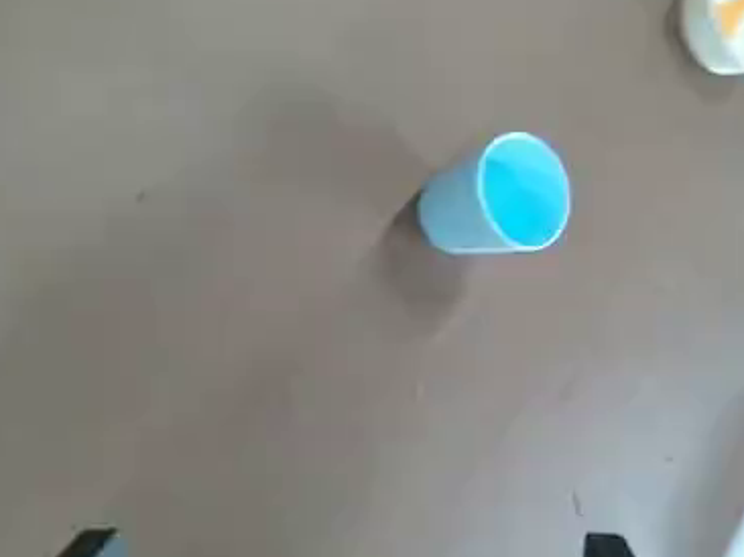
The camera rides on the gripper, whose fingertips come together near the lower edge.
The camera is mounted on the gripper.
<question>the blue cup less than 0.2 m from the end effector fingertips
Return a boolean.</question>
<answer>False</answer>
